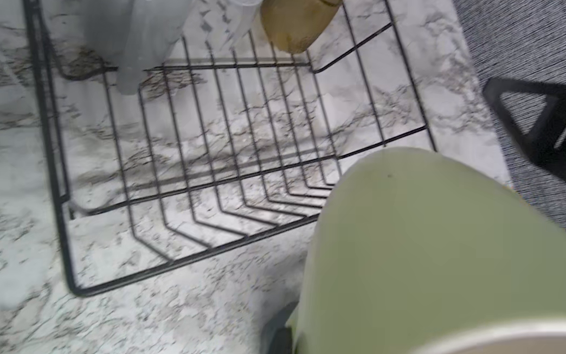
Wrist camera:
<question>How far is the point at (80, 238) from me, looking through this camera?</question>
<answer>About 30.1 centimeters from the camera.</answer>
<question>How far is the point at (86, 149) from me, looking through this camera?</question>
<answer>About 31.2 centimeters from the camera.</answer>
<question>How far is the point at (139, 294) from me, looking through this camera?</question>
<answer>About 31.6 centimeters from the camera.</answer>
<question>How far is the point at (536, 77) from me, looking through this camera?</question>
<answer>About 64.3 centimeters from the camera.</answer>
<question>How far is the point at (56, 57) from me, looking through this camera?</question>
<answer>About 31.1 centimeters from the camera.</answer>
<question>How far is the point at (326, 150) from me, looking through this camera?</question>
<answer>About 44.7 centimeters from the camera.</answer>
